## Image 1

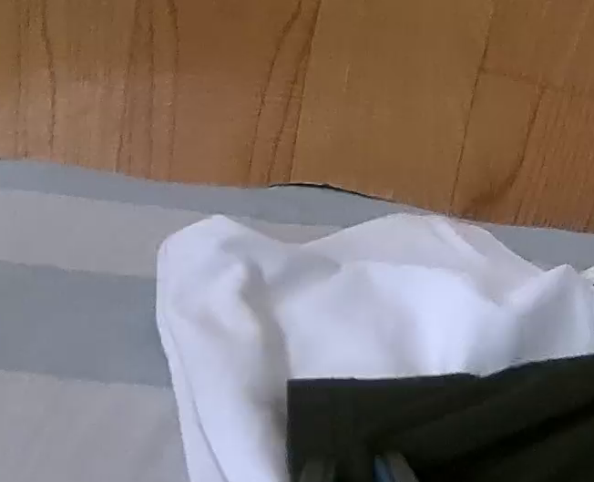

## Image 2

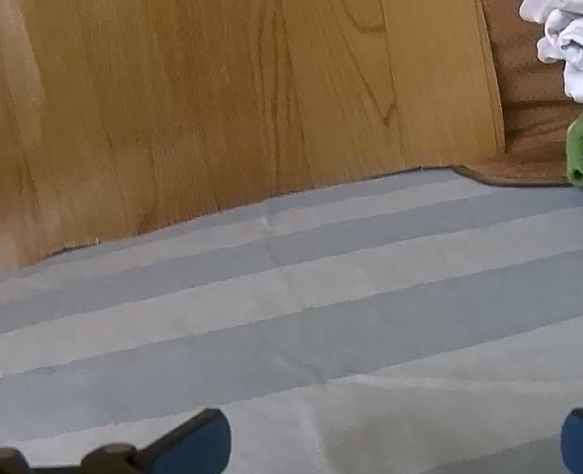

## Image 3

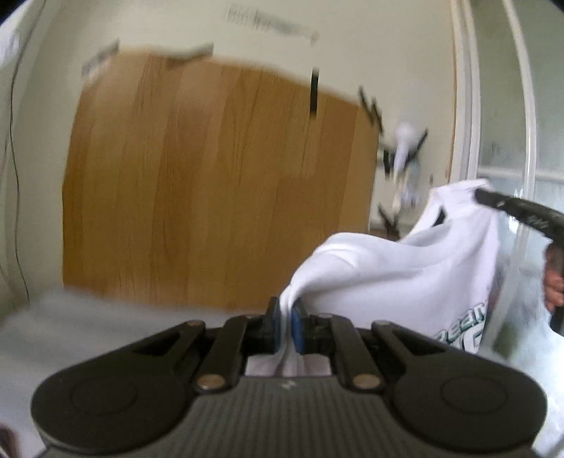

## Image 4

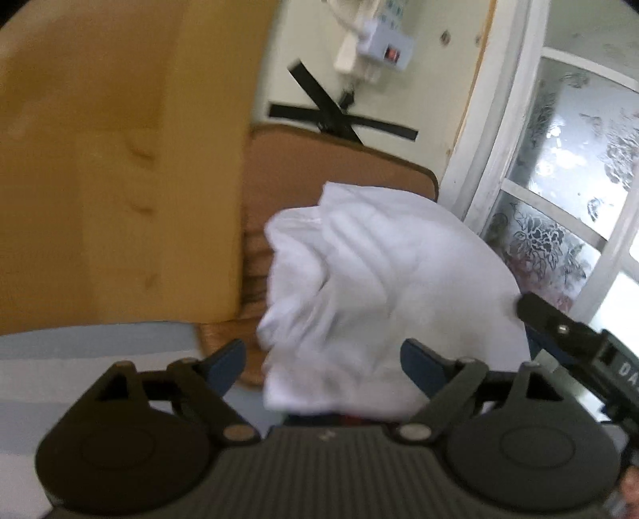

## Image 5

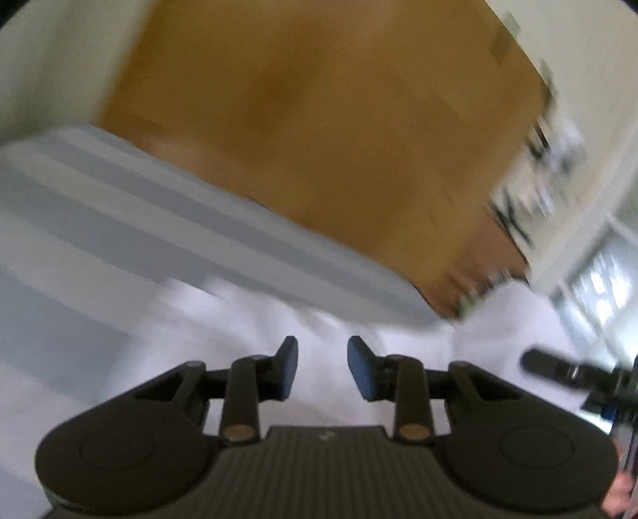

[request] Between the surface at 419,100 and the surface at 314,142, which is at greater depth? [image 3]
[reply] The surface at 419,100.
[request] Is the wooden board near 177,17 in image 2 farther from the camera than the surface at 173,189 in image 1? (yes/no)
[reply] Yes.
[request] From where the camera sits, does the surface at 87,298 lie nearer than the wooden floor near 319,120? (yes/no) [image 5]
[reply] Yes.
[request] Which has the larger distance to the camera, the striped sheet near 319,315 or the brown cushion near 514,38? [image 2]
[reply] The brown cushion.
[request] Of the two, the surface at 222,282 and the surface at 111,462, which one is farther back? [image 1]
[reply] The surface at 222,282.
